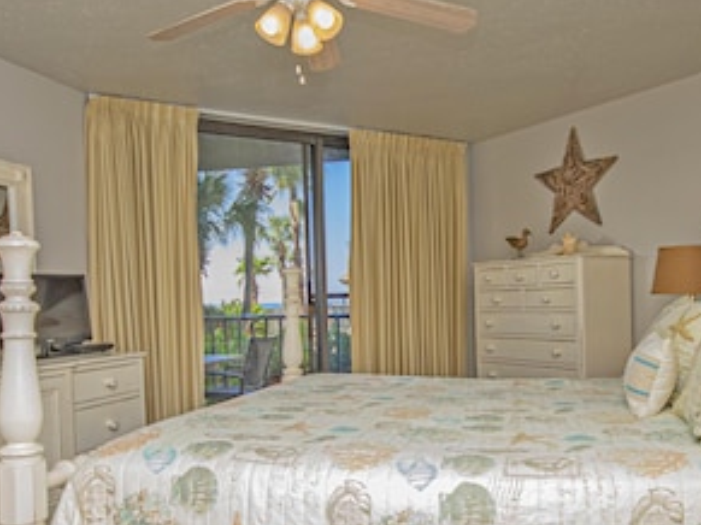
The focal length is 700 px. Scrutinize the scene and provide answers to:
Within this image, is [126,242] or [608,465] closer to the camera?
[608,465]

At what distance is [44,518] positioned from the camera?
1719 millimetres

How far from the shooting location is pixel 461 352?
4.91 meters

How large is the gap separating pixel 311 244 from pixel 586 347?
6.18ft

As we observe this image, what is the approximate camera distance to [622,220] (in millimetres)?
4285

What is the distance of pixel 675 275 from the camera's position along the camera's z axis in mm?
3281

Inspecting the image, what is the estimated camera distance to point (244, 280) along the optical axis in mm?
4418

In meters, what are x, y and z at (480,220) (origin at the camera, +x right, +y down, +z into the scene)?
(0.95, -0.29, 5.10)

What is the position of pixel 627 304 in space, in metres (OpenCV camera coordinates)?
(1.67, 0.26, 4.12)

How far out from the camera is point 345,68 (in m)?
3.58

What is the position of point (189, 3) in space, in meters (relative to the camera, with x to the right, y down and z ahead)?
(-0.62, -0.99, 2.83)

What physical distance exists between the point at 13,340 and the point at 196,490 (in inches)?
23.0

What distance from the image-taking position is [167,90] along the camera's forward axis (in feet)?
12.7

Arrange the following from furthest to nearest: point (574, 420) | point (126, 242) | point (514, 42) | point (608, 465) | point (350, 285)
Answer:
point (350, 285) → point (126, 242) → point (514, 42) → point (574, 420) → point (608, 465)

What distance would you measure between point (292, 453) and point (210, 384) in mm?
2699

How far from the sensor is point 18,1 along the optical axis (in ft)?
9.20

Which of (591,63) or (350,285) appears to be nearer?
(591,63)

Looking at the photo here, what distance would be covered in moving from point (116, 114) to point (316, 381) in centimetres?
200

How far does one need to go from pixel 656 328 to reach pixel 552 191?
2.38 metres

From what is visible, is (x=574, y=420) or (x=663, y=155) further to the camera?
(x=663, y=155)

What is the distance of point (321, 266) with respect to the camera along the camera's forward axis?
470 cm

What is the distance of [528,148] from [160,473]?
3.77m

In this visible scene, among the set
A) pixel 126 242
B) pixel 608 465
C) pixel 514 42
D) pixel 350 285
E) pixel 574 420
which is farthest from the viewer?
pixel 350 285
